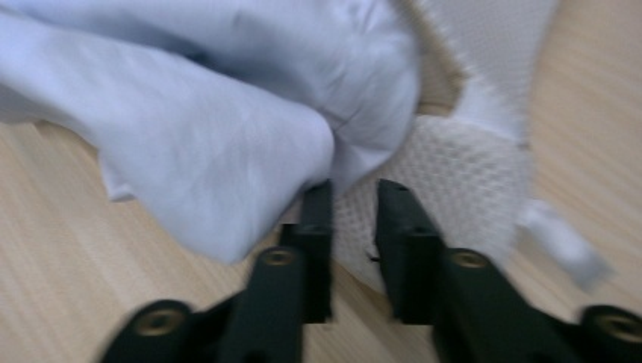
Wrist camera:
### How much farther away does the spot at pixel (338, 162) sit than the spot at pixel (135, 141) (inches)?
approx. 1.5 inches

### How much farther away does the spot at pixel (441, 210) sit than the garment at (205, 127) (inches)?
approx. 1.1 inches

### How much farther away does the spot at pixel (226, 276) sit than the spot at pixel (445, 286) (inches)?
approx. 2.7 inches

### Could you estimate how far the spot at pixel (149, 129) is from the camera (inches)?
approx. 3.3 inches

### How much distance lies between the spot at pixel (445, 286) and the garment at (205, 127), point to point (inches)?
approx. 2.7 inches

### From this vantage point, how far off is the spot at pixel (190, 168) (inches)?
approx. 3.3 inches

